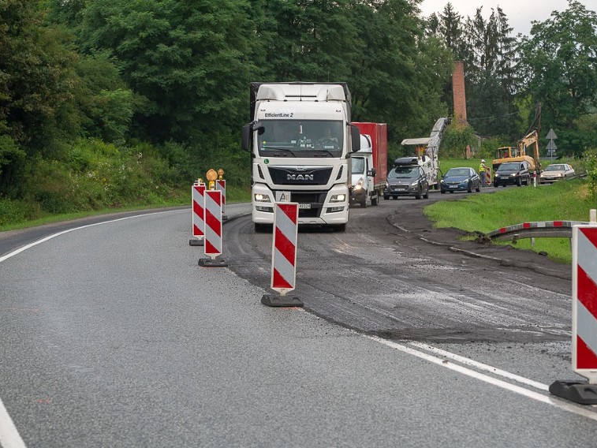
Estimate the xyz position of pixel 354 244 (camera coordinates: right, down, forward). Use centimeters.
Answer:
(120, 45, 2041)

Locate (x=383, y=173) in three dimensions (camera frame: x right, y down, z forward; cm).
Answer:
(376, -221, 4205)

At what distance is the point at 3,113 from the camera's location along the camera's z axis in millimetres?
32646

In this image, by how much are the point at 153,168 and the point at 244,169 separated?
10.1 metres

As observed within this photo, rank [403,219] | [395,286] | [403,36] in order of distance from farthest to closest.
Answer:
[403,36] → [403,219] → [395,286]

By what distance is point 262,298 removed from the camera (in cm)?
1178

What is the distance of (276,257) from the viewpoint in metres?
11.9

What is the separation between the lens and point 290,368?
25.4 ft

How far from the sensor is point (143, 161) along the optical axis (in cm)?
4912

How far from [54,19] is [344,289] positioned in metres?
46.8

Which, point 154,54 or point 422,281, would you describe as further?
point 154,54

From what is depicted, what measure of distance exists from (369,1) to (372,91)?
23.9 ft

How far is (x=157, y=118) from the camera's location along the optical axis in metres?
54.0

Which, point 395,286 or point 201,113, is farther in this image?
point 201,113

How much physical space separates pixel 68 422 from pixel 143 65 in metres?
45.7

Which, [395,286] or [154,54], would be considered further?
[154,54]

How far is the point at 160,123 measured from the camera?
54779 millimetres

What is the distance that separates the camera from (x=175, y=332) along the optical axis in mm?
9608

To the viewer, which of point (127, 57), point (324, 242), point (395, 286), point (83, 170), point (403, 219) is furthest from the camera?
point (127, 57)

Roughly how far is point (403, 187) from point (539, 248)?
27.1 metres

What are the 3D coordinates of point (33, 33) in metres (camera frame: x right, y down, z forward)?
(-9.38, -6.74, 33.89)

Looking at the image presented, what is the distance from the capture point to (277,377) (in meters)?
7.42

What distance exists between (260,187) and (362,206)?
557 inches
